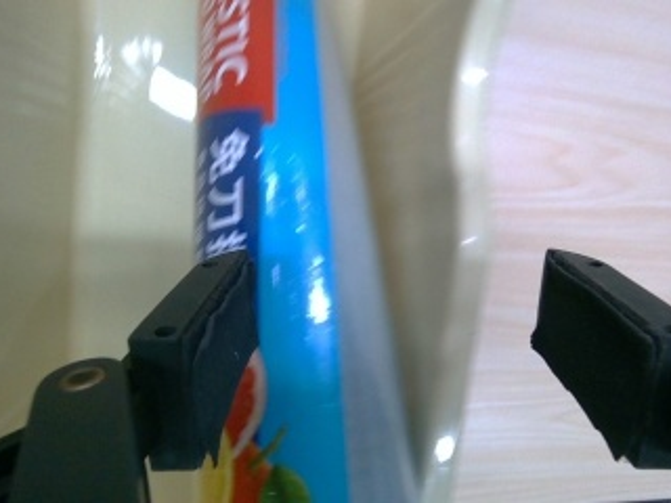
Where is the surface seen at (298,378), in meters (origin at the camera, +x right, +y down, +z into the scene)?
(-0.008, 0.030, 0.107)

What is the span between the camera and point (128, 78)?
242mm

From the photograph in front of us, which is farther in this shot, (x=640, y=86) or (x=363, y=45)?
(x=640, y=86)

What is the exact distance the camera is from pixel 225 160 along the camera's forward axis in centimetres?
13.9

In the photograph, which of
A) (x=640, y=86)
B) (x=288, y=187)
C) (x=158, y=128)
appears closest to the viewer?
(x=288, y=187)

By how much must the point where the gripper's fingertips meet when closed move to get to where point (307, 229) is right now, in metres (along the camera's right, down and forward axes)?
(-0.022, -0.014, 0.019)

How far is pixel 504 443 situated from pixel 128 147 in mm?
306

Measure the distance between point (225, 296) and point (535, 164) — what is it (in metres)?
0.255

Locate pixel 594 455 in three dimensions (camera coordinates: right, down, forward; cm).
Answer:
(19.4, 15.3, 33.0)

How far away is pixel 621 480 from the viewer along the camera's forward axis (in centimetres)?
34.0

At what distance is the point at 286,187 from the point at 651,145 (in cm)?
28.1

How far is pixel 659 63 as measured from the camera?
0.285 m

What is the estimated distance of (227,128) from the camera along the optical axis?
0.141 metres

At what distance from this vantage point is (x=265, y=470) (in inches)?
4.52

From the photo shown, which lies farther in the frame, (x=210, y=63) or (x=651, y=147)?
(x=651, y=147)

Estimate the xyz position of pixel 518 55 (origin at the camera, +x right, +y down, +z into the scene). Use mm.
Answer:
(111, -118, 269)

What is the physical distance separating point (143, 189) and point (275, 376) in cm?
18.4

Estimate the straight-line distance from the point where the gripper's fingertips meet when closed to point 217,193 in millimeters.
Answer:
61

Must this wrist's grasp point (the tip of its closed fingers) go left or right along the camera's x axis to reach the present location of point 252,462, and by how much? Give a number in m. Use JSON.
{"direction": "left", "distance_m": 0.034}

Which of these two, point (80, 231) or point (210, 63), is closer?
point (210, 63)

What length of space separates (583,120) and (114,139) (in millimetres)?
280

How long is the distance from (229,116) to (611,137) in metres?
0.260

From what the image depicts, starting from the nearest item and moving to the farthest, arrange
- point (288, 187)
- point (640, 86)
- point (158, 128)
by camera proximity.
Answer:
point (288, 187)
point (158, 128)
point (640, 86)

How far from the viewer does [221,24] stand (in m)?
0.154

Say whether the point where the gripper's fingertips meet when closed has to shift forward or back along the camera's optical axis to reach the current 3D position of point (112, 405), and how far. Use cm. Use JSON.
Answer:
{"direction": "back", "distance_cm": 5.3}

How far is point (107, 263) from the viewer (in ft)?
0.840

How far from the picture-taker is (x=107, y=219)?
0.252 meters
